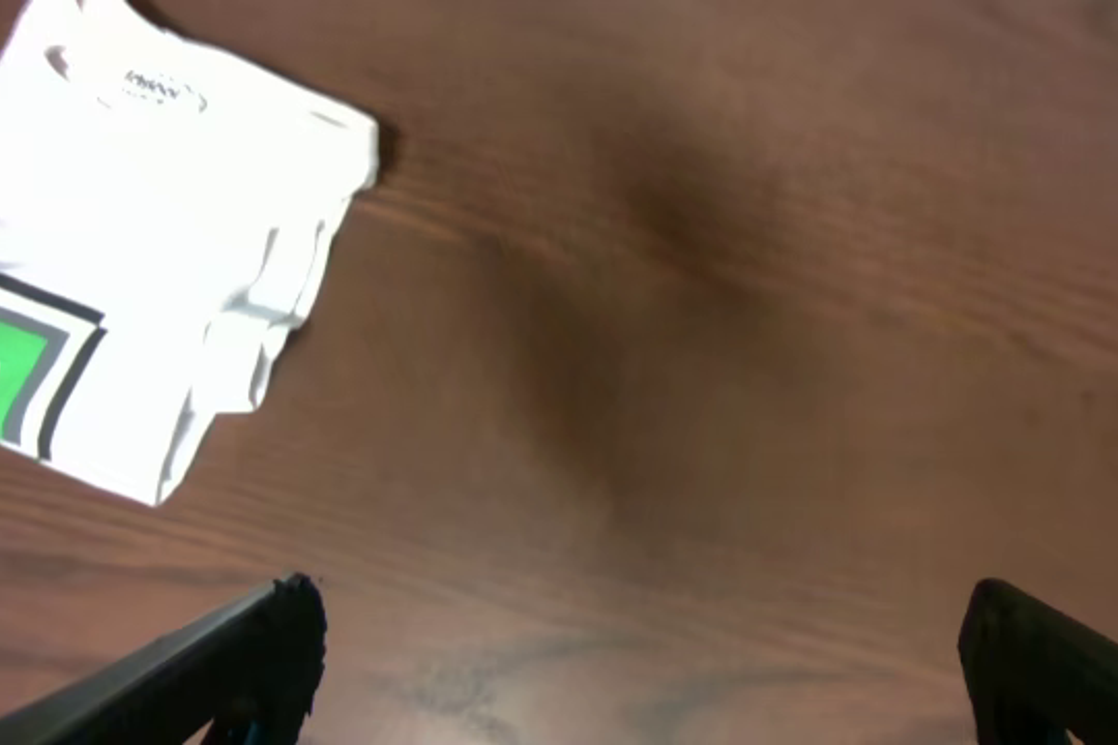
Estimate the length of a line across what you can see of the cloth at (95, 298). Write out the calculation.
Real size: about 20.5 cm
Edge pixels: (24, 452), (211, 49)
Size in pixels = sqrt((211 - 24)^2 + (452 - 49)^2) = 444 px
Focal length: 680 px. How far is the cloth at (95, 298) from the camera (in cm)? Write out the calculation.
Distance = focal length * real size / size in pixels = 680 * 20.5 / 444 = 31.4 cm
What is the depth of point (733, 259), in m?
0.373
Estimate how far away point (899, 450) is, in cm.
35.4
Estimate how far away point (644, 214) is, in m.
0.375
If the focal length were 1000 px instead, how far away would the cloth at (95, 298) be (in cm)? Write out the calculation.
Distance = focal length * real size / size in pixels = 1000 * 20.5 / 444 = 46.2 cm
